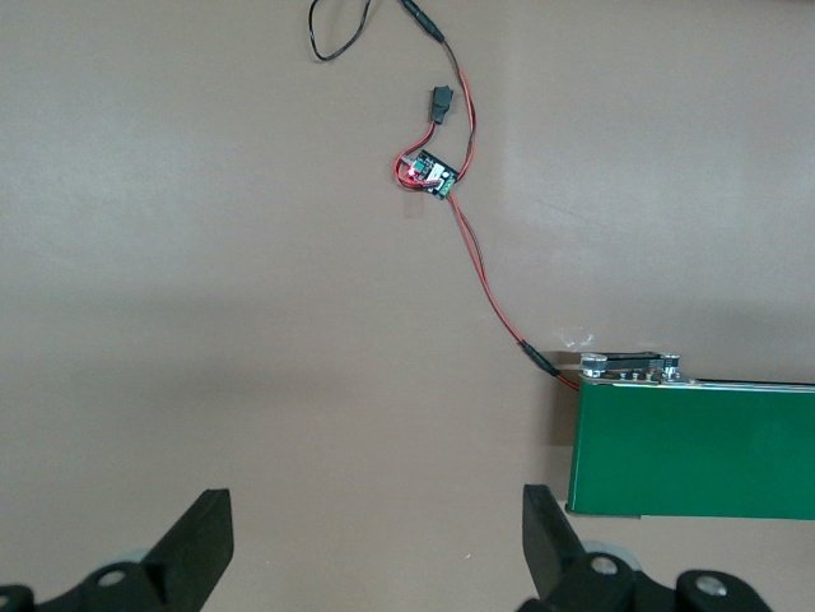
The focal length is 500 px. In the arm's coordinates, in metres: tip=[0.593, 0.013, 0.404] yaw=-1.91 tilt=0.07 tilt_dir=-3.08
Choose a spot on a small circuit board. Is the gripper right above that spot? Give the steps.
Small circuit board: at (428, 168)
Spot straight below the gripper: (392, 311)
Gap right in the image ≈ 0.044 m
Gap up in the image ≈ 0.158 m
Image right, in the arm's axes = (cos(yaw), sin(yaw)) = (cos(-1.91), sin(-1.91)) = (-0.333, -0.943)
Image up, in the arm's axes = (-sin(yaw), cos(yaw)) = (0.943, -0.333)
Move = gap right · image right + gap up · image up = 0.044 · (-0.333, -0.943) + 0.158 · (0.943, -0.333) = (0.134, -0.094) m
Goal = tip + move = (0.593, 0.013) + (0.134, -0.094) = (0.727, -0.081) m
Distance to move = √(0.134² + (-0.094)²) = 0.164 m
Lined up (within 0.02 m)? 0.164 ≥ 0.02, so no
